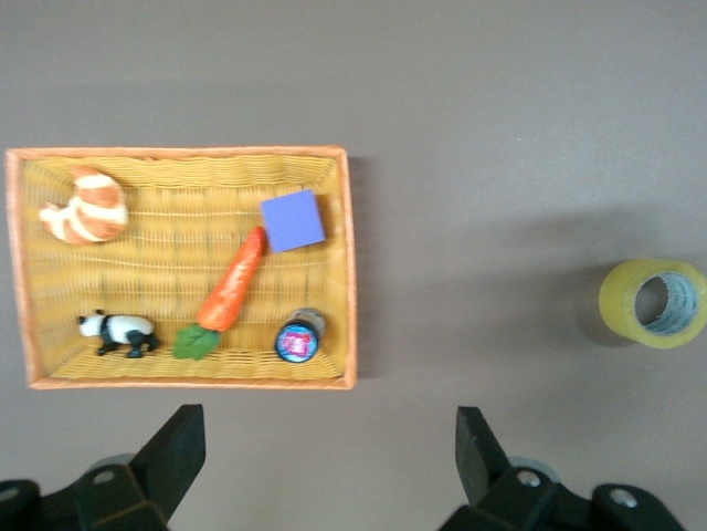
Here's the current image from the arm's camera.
> What's the actual width across the tray seen at (347,267) in centimetres? Tell me briefly.
Close to 27.6 cm.
> So how long's the tray seen at (347,267) in centimetres? Tell me briefly.
around 40.2 cm
> Depth of the tape seen at (653,303) from the viewer in centimetres? Answer in a sentence.
The tape seen at (653,303) sits about 56.4 cm away.
> Need depth of the tray seen at (347,267) from the camera. Measure in centimetres. Answer in a sentence.
It's about 49.0 cm away.
